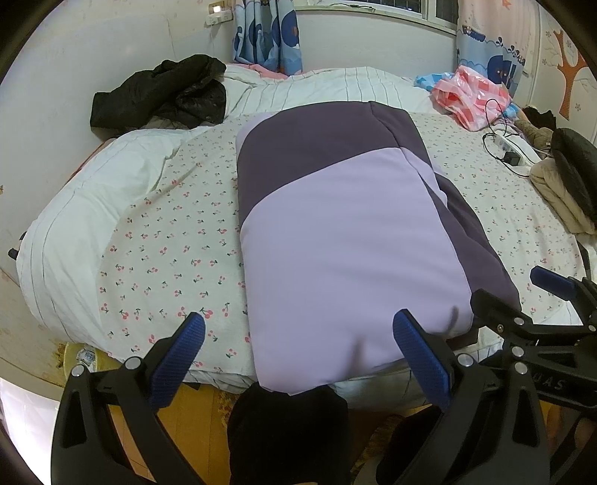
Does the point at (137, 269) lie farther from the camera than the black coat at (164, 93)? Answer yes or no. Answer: No
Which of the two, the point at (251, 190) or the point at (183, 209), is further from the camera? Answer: The point at (183, 209)
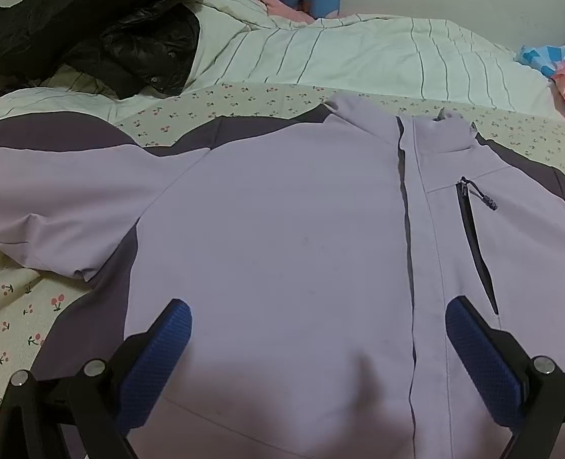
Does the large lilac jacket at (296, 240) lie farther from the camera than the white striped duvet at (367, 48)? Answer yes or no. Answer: No
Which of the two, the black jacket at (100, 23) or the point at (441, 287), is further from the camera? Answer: The black jacket at (100, 23)
